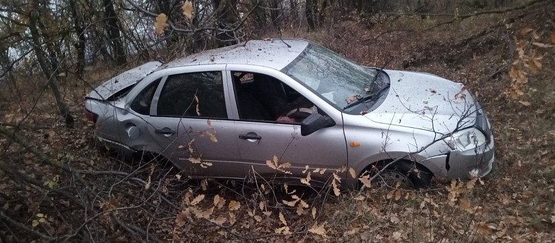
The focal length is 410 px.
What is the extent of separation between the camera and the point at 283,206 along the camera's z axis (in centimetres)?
401

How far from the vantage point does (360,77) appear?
459cm

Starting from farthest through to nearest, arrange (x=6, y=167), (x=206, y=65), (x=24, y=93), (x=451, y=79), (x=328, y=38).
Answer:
(x=328, y=38) → (x=451, y=79) → (x=24, y=93) → (x=206, y=65) → (x=6, y=167)

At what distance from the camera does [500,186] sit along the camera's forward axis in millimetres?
3803

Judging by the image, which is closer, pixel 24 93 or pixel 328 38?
pixel 24 93

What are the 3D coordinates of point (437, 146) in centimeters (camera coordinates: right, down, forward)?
(138, 21, 358)

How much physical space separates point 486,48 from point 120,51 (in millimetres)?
6970

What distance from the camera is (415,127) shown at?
3625 mm

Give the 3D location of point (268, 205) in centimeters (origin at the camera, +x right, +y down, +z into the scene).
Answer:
(-9, 80, 390)

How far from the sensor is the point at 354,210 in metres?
3.71

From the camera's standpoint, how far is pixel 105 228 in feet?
11.2

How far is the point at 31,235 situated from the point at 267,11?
10.8 m

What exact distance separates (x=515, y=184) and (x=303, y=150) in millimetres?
1970

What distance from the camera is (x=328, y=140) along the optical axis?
3775 mm

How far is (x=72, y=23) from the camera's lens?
19.1 feet

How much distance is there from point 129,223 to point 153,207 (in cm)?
27

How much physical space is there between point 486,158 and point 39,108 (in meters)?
5.54

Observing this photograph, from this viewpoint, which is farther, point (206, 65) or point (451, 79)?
point (451, 79)

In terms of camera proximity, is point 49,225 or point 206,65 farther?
point 206,65

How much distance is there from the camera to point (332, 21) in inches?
467

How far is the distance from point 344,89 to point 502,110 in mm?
2769

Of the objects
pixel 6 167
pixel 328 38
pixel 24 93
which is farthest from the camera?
pixel 328 38

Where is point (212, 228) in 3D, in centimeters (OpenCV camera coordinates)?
(-60, 99, 382)
